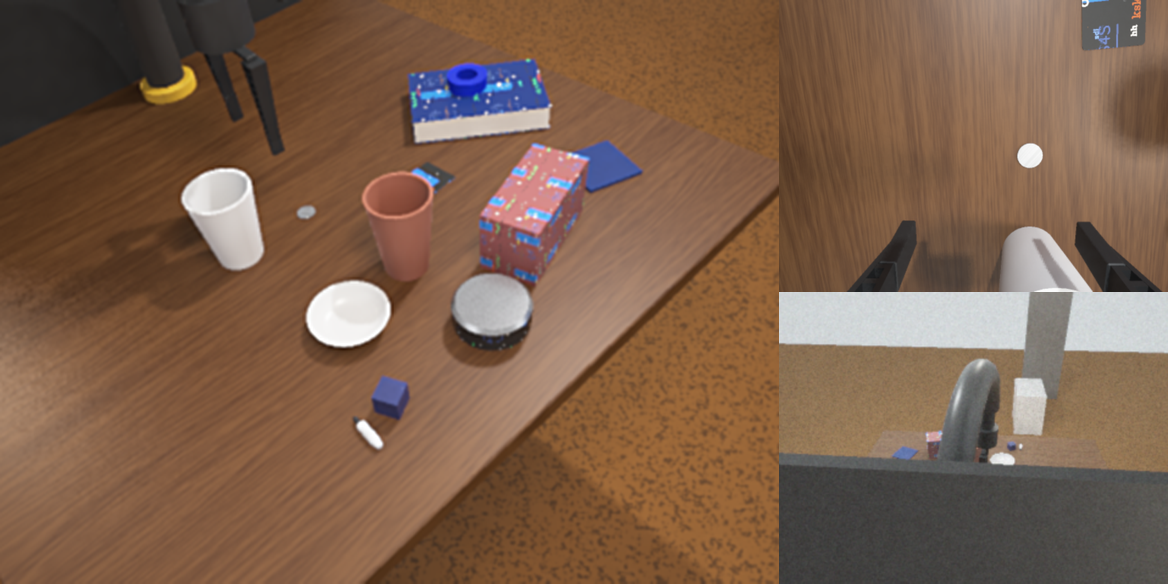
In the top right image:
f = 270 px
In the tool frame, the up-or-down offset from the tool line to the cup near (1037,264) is 5.0 centimetres down.
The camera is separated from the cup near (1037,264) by 20.0 centimetres.
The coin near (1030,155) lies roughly 12.1 centimetres from the fingertips.
